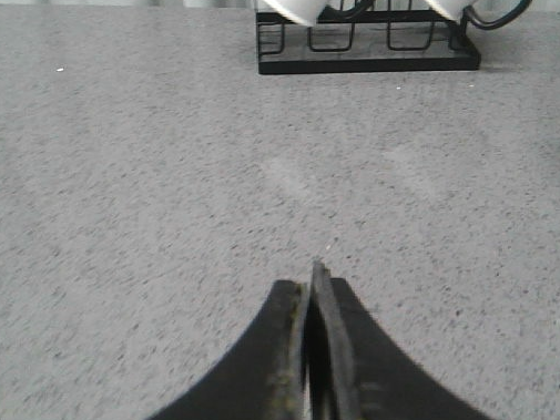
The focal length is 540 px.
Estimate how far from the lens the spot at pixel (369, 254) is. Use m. About 0.346 m.
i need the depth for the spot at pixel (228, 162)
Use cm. About 42.6 cm.
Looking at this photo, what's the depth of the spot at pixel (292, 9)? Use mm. About 468 mm.
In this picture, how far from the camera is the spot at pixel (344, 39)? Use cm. About 59.7 cm.
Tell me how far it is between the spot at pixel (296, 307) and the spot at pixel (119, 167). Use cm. About 34.6 cm.
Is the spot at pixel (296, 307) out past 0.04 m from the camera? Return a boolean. True
